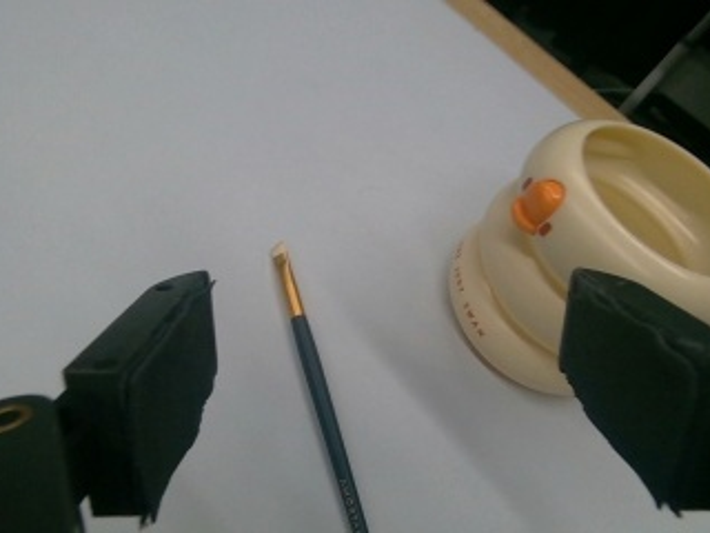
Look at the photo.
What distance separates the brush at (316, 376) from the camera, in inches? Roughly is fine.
8
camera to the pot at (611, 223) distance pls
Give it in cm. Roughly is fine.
17
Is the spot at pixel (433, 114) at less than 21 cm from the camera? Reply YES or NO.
NO
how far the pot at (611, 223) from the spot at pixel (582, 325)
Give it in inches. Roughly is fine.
4
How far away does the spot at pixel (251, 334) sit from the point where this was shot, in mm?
216
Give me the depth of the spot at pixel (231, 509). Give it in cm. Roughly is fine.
18
